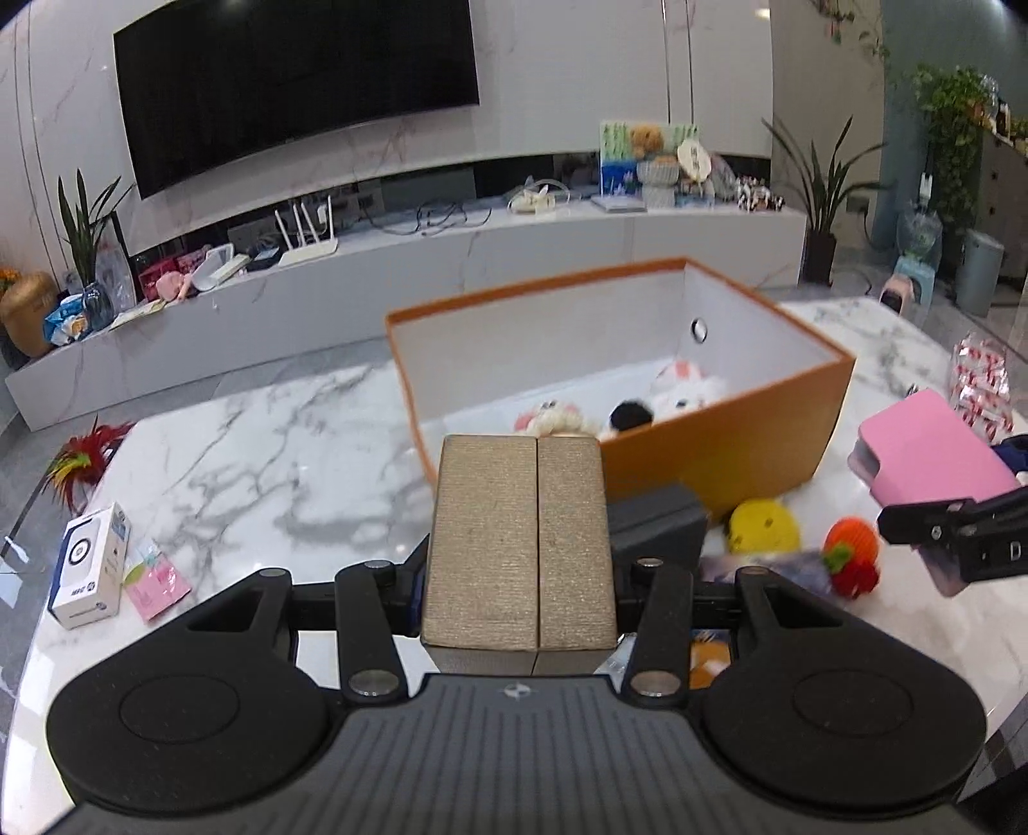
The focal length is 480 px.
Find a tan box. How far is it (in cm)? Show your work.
Pixel: (519, 587)
Edges: (429, 553), (610, 558)
Apparent size = √((610 - 429)² + (558 - 553)²) = 181 px
Physical size ≈ 4.1 cm
Distance = focal length × physical size / apparent size = 480 × 4.1 / 181 = 10.9 cm
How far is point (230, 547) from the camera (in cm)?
34.2
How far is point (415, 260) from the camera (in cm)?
138.7
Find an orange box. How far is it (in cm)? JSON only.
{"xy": [586, 340], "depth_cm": 45.0}
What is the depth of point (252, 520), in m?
0.36
